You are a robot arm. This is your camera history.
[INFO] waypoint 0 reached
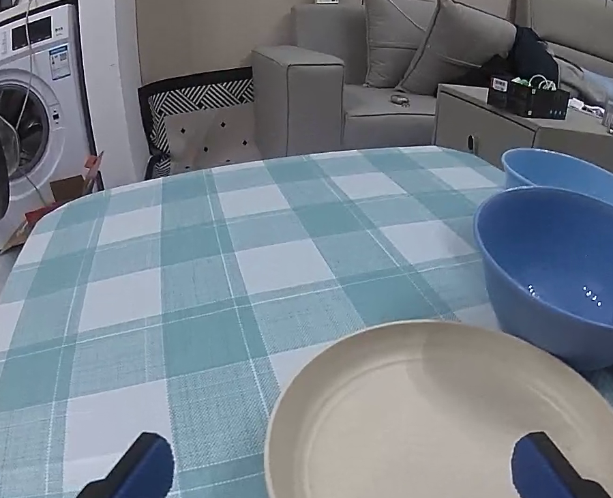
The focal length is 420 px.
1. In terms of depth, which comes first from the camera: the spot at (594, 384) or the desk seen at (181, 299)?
the spot at (594, 384)
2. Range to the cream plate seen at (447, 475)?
approx. 19.2 cm
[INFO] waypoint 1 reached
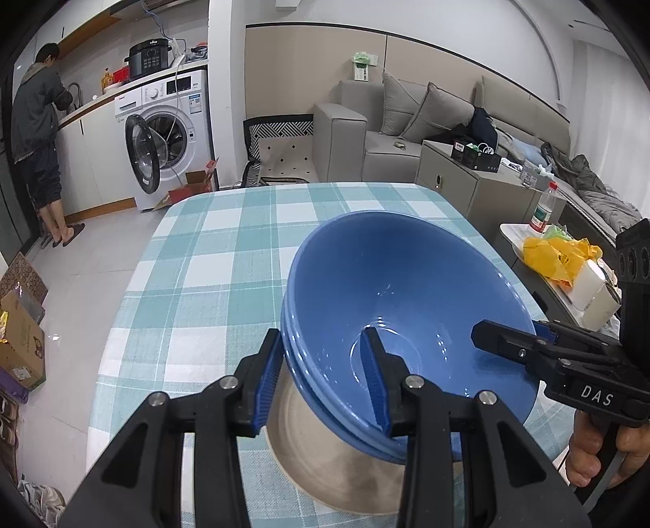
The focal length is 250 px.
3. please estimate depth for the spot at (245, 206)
approx. 50.3 cm
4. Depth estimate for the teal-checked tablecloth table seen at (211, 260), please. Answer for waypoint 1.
approx. 37.3 cm
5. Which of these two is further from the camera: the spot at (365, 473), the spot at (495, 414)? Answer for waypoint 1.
the spot at (365, 473)
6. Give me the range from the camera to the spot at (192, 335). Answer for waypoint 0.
approx. 30.5 cm
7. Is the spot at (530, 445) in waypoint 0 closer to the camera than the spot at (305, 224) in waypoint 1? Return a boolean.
true
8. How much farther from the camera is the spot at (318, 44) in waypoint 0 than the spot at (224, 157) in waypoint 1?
44.6 cm
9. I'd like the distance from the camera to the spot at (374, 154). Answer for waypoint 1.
approx. 117.5 cm
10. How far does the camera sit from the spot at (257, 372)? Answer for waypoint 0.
approx. 27.2 cm
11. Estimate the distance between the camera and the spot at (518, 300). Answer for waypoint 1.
approx. 14.4 cm
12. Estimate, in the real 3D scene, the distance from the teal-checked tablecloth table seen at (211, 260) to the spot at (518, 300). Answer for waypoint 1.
approx. 40.0 cm
